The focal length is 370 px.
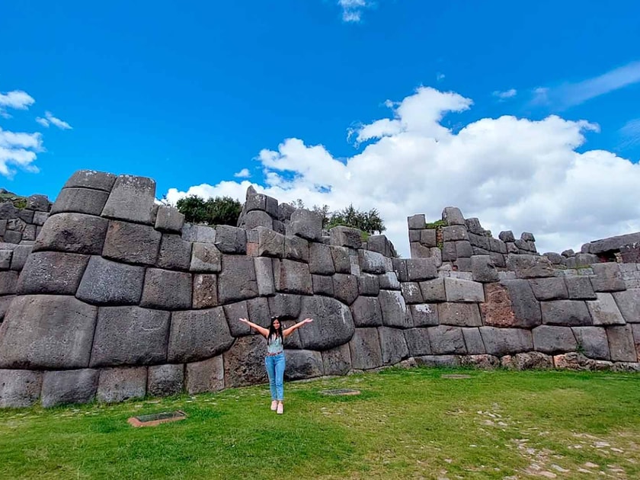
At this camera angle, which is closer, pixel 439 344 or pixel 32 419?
pixel 32 419

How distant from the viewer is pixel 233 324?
6.48m

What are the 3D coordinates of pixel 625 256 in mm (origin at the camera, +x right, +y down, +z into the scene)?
(8279, 458, 10894)

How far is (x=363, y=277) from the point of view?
9369 millimetres

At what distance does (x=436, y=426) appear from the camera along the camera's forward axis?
4.33m

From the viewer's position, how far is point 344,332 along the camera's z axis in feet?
26.9

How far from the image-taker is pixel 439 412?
194 inches

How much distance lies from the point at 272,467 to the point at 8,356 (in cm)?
407

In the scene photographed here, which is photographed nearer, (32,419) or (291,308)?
(32,419)

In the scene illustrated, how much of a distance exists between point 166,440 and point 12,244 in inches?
285

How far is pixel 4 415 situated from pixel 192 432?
249 cm

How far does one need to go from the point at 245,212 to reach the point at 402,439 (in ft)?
20.3

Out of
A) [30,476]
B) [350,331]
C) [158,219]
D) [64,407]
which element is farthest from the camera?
[350,331]

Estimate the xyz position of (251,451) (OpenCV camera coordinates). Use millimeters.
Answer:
(-621, 1886, 3291)

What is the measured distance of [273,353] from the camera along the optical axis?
17.0ft

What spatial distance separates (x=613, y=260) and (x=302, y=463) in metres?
13.8

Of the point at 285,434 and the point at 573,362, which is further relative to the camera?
the point at 573,362

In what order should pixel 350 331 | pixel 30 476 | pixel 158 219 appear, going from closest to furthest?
pixel 30 476 < pixel 158 219 < pixel 350 331

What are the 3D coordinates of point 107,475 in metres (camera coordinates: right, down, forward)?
(-1.61, 1.77, 2.69)

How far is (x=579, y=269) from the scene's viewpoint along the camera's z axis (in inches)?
417

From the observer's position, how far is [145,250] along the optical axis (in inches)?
235

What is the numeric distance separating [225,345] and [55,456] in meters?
3.39

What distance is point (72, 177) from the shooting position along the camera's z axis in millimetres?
5826
